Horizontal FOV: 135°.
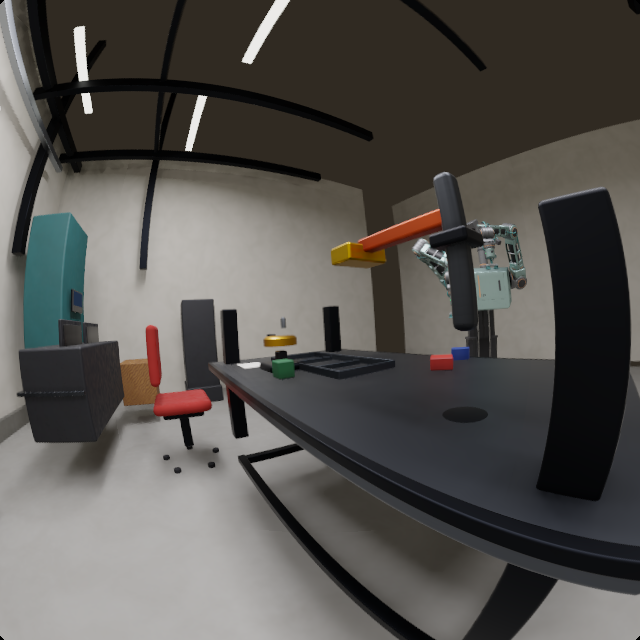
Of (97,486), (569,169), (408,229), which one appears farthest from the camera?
(569,169)

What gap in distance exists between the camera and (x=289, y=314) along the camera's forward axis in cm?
544.2

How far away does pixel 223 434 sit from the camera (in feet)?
8.19

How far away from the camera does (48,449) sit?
1463mm

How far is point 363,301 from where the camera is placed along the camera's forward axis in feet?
21.25

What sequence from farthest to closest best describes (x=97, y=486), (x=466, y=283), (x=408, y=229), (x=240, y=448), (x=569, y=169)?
(x=569, y=169)
(x=240, y=448)
(x=97, y=486)
(x=408, y=229)
(x=466, y=283)

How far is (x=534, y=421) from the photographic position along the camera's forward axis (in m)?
0.37

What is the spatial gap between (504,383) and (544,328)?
546.5cm

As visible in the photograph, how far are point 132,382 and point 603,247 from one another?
3.52m

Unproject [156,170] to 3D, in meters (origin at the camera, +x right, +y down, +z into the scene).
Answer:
(-2.971, -2.717, 3.773)

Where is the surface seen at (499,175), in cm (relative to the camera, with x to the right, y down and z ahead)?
(417.0, -335.7, 469.7)

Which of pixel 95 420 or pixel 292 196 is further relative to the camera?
pixel 292 196

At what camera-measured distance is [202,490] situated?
146.0cm

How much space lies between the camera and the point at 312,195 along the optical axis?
584.9 cm

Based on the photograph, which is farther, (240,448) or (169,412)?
(240,448)

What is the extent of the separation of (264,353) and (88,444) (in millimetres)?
3597

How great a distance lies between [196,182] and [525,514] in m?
5.81

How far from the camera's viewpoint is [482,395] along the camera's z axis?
22.91 inches

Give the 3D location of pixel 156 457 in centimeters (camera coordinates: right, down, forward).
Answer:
(-142.3, 119.7, 184.7)

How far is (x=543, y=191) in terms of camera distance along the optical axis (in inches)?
152.47

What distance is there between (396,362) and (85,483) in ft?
7.63

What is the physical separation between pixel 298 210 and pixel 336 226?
1.03 meters

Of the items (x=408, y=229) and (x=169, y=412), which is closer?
(x=408, y=229)
